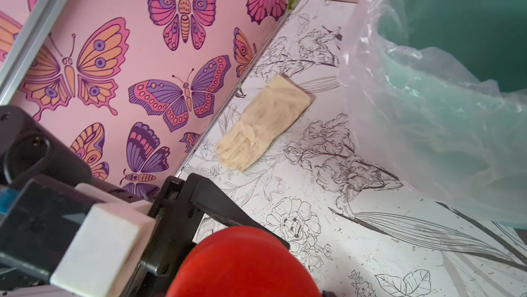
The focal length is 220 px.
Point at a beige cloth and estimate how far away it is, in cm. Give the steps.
Pixel: (281, 102)
Opposite edges: (224, 165), (295, 86)
Size in the image = sqrt((295 - 224)^2 + (165 - 86)^2) = 106 px
Physical size: about 24.1 cm
Distance = focal length * physical size / size in the image = 220 * 24.1 / 106 = 50.0 cm
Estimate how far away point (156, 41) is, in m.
0.530
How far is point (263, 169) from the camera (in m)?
0.506
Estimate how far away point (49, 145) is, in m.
0.138
